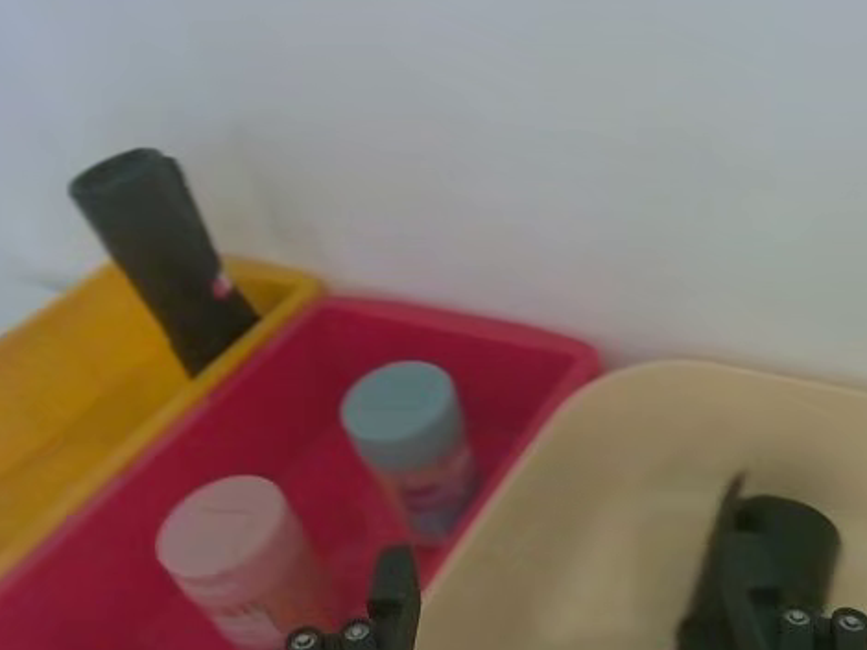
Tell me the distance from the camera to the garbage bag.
35.2 cm.

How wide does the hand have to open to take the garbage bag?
4.5 cm.

